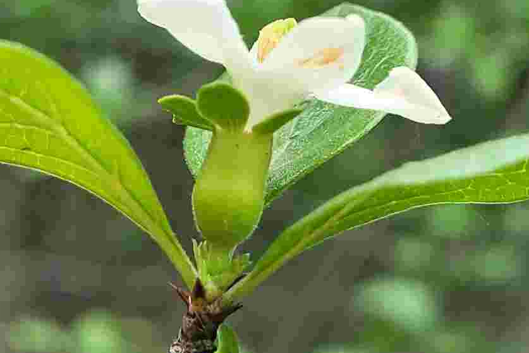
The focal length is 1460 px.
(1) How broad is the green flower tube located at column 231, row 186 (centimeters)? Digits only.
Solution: 0.6
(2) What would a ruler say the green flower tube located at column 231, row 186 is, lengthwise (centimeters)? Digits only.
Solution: 1.1
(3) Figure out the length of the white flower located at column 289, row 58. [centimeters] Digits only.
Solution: 3.0
